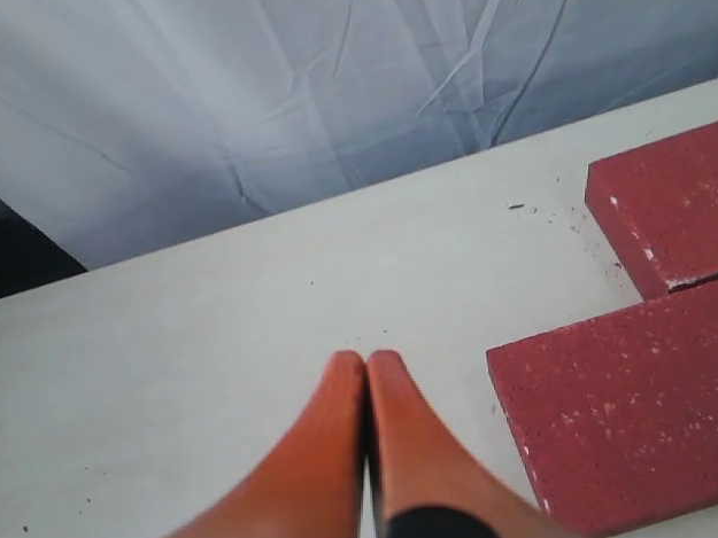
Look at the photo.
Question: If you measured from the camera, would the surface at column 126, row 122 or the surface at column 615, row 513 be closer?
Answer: surface at column 615, row 513

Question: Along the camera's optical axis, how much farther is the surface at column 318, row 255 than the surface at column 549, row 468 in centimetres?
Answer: 17.7

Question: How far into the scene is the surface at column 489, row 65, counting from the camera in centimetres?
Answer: 52.0

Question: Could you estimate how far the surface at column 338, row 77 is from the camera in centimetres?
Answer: 49.3

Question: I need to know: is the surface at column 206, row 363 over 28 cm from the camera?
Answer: yes

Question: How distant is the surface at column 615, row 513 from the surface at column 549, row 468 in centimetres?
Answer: 3.9

